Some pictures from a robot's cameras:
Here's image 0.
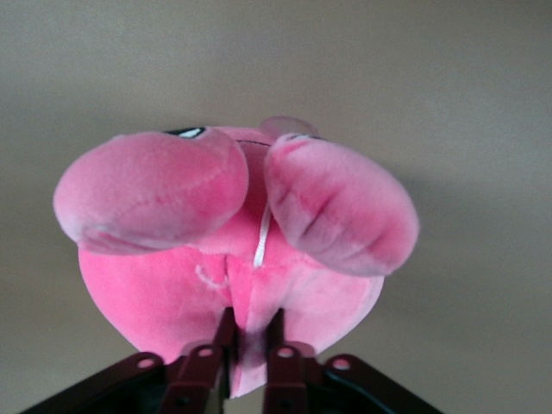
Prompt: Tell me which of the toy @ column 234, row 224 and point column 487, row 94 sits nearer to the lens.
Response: The toy @ column 234, row 224

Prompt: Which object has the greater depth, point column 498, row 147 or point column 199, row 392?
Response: Point column 498, row 147

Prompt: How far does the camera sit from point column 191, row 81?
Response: Roughly 243 mm

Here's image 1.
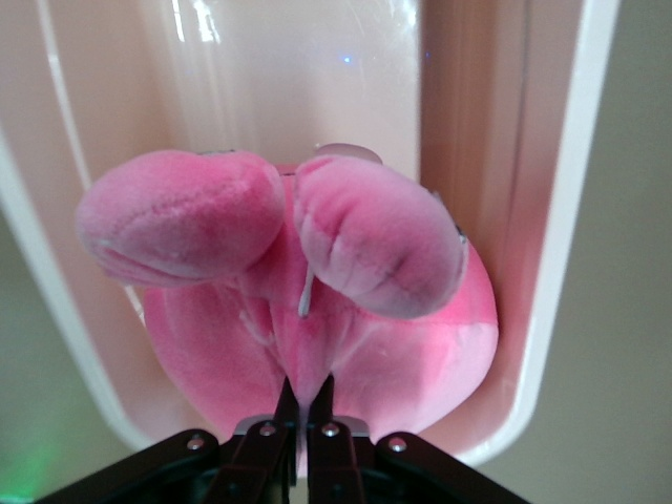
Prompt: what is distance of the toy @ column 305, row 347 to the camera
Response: Roughly 130 mm

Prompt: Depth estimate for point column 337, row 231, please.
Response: Roughly 118 mm

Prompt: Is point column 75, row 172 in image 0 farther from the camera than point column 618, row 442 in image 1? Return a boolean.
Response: False

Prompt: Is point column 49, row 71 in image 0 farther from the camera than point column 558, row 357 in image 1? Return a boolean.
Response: False

